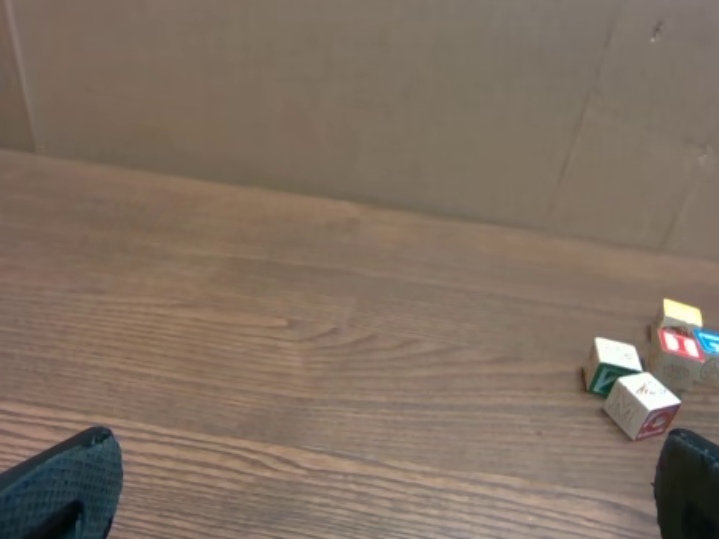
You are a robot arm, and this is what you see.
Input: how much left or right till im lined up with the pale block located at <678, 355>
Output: Right: 8.8 inches.
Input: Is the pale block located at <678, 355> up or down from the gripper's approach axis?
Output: Down.
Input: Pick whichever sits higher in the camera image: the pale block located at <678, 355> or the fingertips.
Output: The pale block located at <678, 355>.
